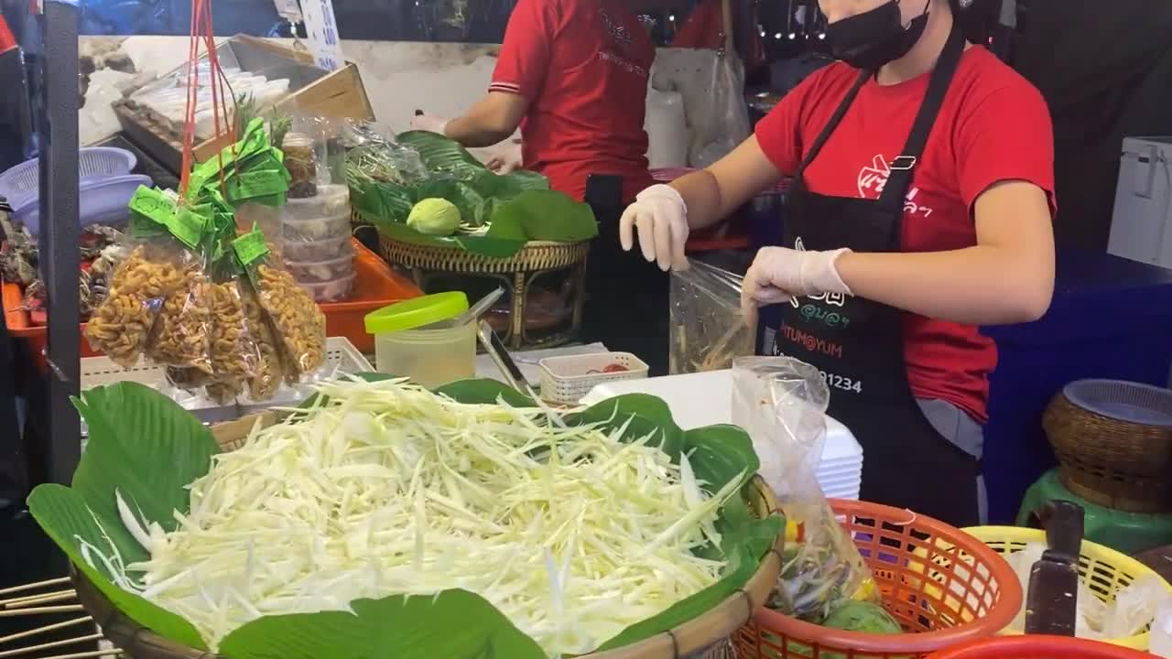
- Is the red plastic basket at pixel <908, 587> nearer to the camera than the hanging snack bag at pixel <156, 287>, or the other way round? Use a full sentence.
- Depth-wise, of the hanging snack bag at pixel <156, 287> and the red plastic basket at pixel <908, 587>, the nearer is the red plastic basket.
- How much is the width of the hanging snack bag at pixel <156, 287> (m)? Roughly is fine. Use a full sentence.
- Width-wise, the hanging snack bag at pixel <156, 287> comes in at 0.1 m.
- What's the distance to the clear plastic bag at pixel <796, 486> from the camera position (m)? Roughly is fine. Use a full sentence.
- In camera coordinates, the clear plastic bag at pixel <796, 486> has a depth of 1.4 m.
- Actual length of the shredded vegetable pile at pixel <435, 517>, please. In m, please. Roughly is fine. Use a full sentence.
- Taking its longest dimension, the shredded vegetable pile at pixel <435, 517> measures about 0.6 m.
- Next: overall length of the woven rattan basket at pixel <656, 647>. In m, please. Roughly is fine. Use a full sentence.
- The span of the woven rattan basket at pixel <656, 647> along its longest direction is 0.5 m.
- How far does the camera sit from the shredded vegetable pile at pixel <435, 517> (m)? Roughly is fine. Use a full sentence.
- The image puts the shredded vegetable pile at pixel <435, 517> at a depth of 1.3 m.
